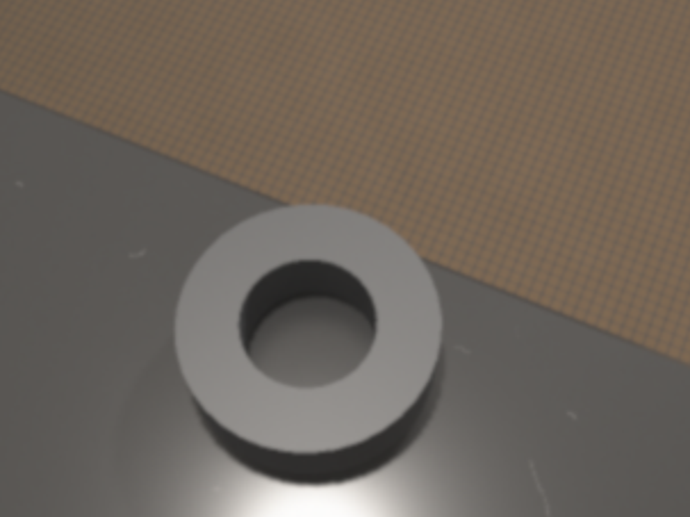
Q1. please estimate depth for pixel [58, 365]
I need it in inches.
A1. 10.5 in

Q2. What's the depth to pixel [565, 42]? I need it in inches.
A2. 54.7 in

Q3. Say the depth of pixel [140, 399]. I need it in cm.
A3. 26.3 cm

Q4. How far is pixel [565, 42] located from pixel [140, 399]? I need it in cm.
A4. 121.2 cm

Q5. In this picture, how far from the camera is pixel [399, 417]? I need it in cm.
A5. 24.1 cm

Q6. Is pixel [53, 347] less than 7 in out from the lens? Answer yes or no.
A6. no

